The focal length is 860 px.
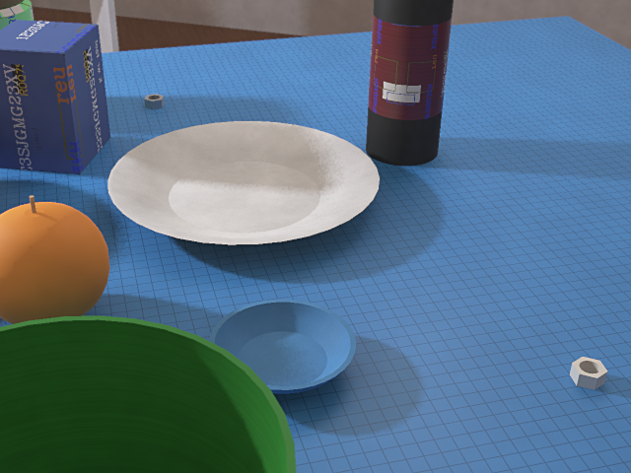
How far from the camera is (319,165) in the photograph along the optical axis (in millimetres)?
678

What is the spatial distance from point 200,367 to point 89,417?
0.067 meters

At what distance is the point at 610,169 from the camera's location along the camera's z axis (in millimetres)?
700

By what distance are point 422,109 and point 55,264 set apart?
1.079ft

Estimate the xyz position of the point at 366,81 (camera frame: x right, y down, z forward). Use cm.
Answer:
(5.0, -15.5, 86.3)

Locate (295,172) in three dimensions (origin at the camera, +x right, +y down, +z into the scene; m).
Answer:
(-0.016, -0.050, 0.677)

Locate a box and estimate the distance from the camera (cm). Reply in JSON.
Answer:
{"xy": [44, 95], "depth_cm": 64.4}

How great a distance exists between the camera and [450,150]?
2.385 ft

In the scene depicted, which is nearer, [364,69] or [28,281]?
[28,281]

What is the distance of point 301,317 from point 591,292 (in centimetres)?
18.8

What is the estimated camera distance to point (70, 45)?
2.093 ft

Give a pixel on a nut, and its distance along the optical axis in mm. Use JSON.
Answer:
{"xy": [154, 101], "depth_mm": 789}

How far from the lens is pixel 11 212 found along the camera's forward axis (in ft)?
1.588

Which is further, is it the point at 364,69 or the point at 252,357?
the point at 364,69

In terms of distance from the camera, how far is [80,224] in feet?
1.592

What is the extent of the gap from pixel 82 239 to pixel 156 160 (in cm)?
20.1

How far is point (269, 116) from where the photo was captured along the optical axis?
782 millimetres

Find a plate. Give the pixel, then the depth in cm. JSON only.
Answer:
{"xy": [244, 182], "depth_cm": 66.1}

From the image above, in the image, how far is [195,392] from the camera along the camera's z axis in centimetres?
35.9

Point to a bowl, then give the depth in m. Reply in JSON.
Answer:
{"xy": [288, 343], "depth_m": 0.491}
